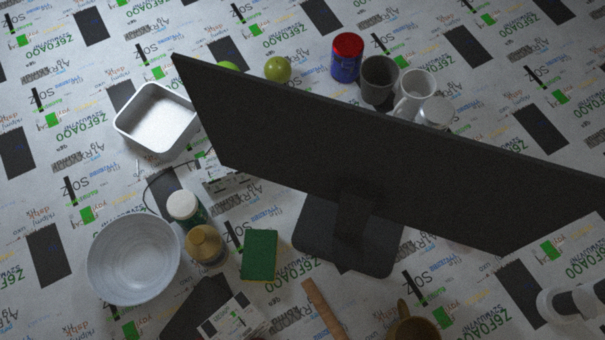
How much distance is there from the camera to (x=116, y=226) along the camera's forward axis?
89.7cm

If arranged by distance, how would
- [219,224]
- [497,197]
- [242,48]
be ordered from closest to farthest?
[497,197], [219,224], [242,48]

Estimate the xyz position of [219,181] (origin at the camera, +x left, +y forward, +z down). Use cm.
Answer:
(17.7, 92.7, 2.5)

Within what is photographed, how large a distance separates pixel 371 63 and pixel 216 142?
454mm

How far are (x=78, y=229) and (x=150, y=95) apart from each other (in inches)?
13.86

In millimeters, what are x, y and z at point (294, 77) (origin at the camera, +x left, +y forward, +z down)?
(20, 1091, -234)

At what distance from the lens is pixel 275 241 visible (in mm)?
892

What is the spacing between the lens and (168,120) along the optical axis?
3.427 ft

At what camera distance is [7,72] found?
1.111 meters

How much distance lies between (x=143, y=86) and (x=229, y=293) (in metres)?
0.524

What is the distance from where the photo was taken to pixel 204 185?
0.915m

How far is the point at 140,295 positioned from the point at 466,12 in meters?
1.061

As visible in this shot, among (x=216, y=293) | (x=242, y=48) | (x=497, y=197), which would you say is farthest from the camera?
(x=242, y=48)

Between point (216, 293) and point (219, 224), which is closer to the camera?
point (216, 293)

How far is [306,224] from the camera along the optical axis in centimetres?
93.1

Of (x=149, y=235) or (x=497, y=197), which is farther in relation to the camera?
(x=149, y=235)

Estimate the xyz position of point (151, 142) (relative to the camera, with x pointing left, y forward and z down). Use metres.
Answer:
(0.356, 1.023, -0.066)

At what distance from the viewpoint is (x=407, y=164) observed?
57.7cm

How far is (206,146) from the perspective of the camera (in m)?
1.019

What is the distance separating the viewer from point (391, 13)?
3.829 feet

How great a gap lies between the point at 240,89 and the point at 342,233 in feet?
1.423

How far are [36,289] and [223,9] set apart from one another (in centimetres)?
81.3

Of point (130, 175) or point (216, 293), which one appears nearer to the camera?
point (216, 293)
